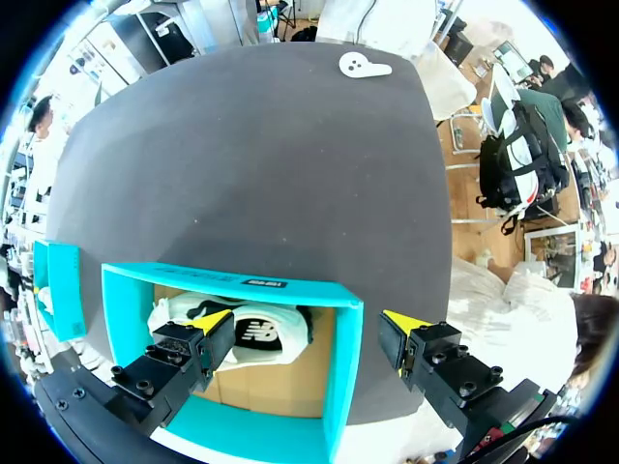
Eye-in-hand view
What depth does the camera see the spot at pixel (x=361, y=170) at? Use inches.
13.7
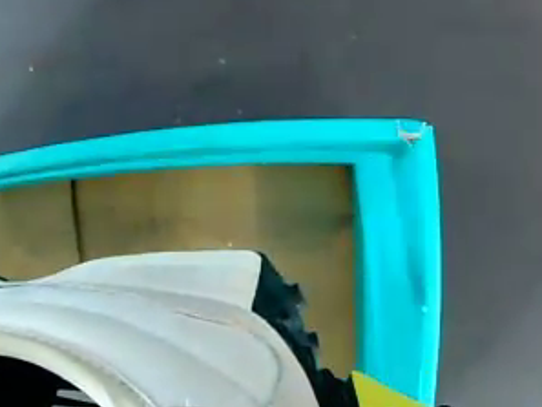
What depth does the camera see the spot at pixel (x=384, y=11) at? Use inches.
10.5
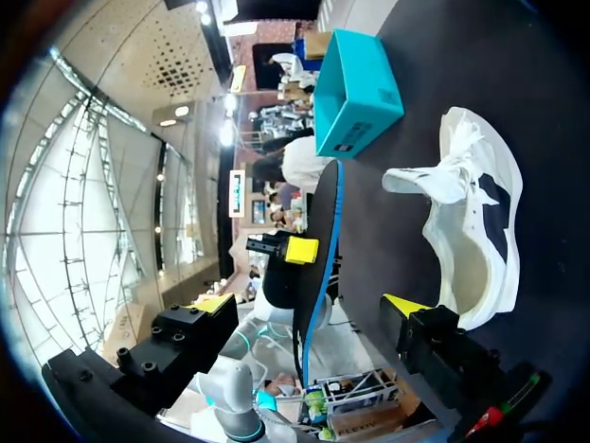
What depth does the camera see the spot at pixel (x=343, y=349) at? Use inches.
28.3
